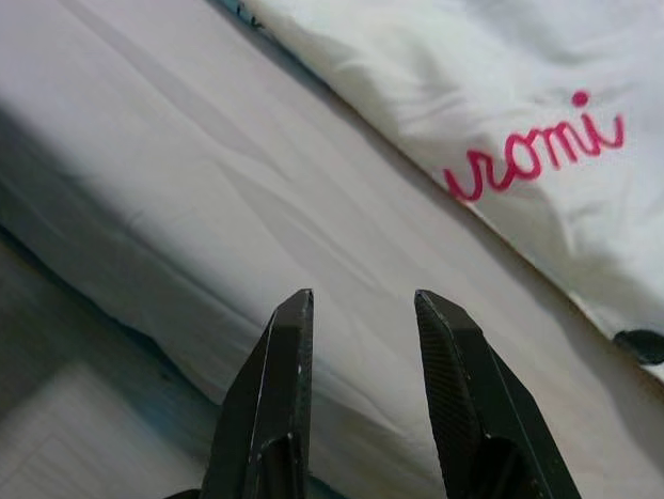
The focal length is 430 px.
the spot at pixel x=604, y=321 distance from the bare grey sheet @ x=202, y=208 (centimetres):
17.6
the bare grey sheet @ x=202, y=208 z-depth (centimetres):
18.9
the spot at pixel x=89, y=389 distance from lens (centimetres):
51.6
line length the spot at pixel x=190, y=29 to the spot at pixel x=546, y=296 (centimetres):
21.1
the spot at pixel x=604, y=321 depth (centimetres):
18.4
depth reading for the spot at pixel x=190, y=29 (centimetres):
21.6
